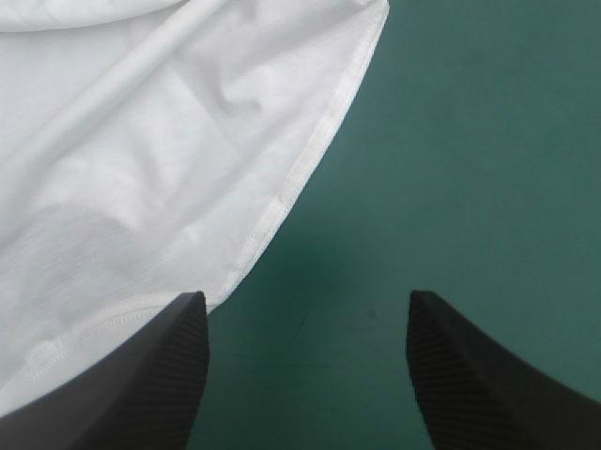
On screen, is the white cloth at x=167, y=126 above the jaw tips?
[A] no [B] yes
B
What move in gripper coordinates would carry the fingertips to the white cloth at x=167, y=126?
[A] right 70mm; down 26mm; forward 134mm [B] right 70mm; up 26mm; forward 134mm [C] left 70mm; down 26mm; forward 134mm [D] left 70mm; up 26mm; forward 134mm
D
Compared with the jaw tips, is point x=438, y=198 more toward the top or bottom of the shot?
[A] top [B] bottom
A
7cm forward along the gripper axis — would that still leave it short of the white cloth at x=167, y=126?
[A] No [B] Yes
B
